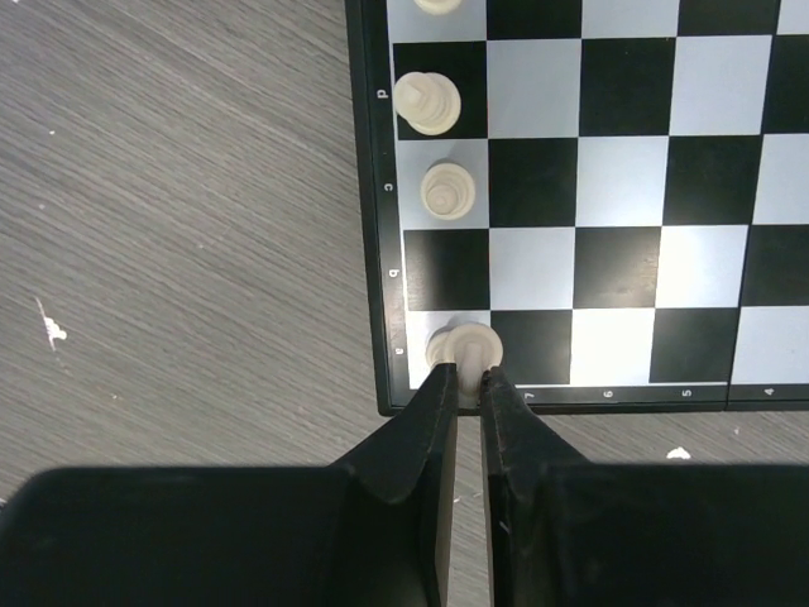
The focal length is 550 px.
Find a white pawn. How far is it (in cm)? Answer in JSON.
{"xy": [430, 120], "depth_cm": 17.9}
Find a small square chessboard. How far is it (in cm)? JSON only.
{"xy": [713, 148], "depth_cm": 19.1}
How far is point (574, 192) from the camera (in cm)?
19.6
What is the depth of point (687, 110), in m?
0.19
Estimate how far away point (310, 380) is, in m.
0.24
